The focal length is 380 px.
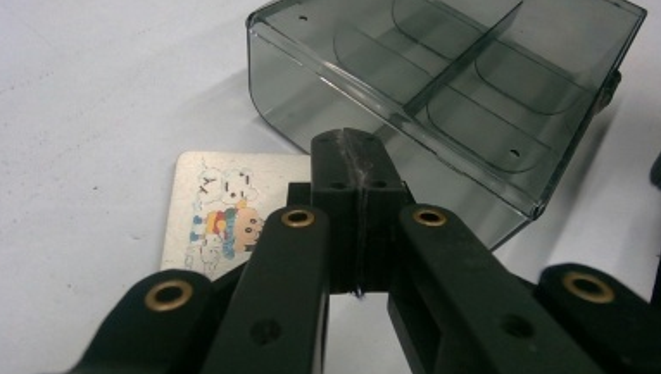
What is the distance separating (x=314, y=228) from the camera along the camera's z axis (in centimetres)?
7.5

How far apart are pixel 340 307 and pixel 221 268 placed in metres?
0.044

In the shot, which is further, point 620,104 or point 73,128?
point 620,104

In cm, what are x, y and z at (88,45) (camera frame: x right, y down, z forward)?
(-12.2, -7.2, 18.5)

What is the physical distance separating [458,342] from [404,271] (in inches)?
0.91

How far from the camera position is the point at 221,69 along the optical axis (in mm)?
192

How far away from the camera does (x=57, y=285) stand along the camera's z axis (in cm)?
11.9

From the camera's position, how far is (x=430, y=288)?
0.064 metres

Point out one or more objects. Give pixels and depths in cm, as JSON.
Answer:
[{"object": "small square card", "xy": [216, 212], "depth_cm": 13.9}]

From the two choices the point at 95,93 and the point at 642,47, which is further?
the point at 642,47

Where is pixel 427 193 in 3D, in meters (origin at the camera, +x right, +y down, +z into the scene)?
(0.034, 0.002, 0.134)

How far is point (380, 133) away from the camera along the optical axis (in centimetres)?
13.3

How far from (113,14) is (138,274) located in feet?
0.514

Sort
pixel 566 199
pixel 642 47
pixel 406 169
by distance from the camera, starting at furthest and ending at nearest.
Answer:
pixel 642 47 → pixel 566 199 → pixel 406 169

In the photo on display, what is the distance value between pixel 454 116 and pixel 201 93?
131mm

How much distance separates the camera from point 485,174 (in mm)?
117

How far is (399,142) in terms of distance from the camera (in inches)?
5.08

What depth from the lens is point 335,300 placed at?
134 millimetres
